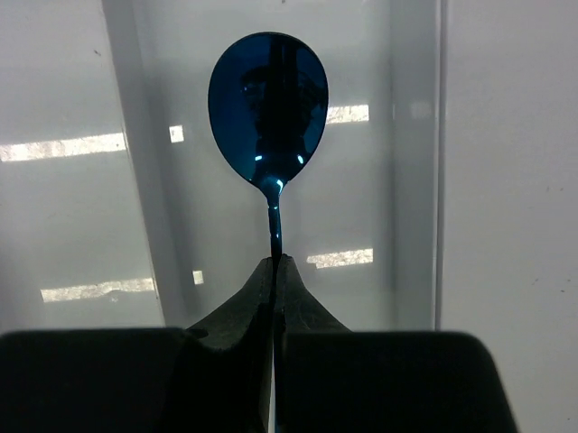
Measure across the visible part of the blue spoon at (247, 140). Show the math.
Actual span ≈ 3.5 cm
Endpoints: (211, 128), (308, 161)
Span in the image = √((308 - 211)² + (161 - 128)²) = 102 px
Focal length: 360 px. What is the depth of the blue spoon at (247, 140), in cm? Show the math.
Distance from the camera = focal length × actual span / span in the image = 360 × 3.5 / 102 = 12.4 cm
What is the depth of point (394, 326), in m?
0.181
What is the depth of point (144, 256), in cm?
15.6
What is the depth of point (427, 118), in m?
0.159
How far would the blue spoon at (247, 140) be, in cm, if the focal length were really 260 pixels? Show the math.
Distance from the camera = focal length × actual span / span in the image = 260 × 3.5 / 102 = 8.9 cm
